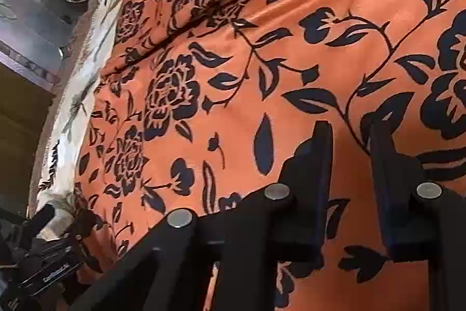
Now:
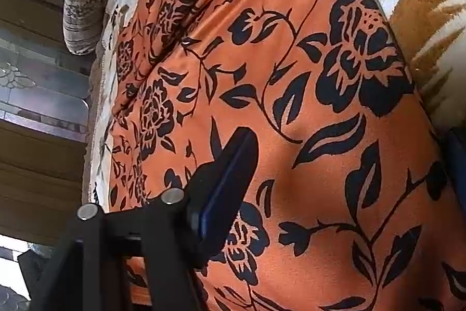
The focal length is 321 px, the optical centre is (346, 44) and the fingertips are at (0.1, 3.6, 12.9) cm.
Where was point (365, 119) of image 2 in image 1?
out of view
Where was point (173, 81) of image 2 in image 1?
[209, 62]
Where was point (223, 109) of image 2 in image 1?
[286, 109]
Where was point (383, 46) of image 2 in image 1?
out of view
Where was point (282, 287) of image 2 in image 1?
out of view
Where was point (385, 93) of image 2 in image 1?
out of view
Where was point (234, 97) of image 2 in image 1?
[304, 99]
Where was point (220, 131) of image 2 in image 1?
[277, 132]
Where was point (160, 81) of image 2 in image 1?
[190, 57]
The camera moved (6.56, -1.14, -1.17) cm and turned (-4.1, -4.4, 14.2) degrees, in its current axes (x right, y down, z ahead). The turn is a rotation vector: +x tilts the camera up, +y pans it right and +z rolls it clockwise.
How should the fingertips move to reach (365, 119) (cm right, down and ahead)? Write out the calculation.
Match in image 1: out of view, so can't triangulate
Depth ~ 12.8 cm
Right of the camera = (x - centre x) * depth / focal length = (365 - 346) * 12.8 / 321 = 0.8 cm
Down from the camera = (y - centre y) * depth / focal length = (119 - 44) * 12.8 / 321 = 3.0 cm
Offset = (right, down, depth) - fingertips = (0.8, 3.0, 12.8) - (0.1, 3.6, 12.9) = (0.7, -0.6, -0.1) cm
If I closed now, would that point be between the fingertips? yes
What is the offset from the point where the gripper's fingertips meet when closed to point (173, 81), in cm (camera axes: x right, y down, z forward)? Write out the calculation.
Match in image 1: (209, 62)
Lens distortion: too large to triangulate
Depth ~ 24.2 cm
Right of the camera ~ -14.6 cm
Down from the camera ~ 3.1 cm
Offset = (right, down, depth) - fingertips = (-14.6, 3.1, 24.2) - (0.1, 3.6, 12.9) = (-14.7, -0.5, 11.3) cm
If I closed now, would that point be between the fingertips? no
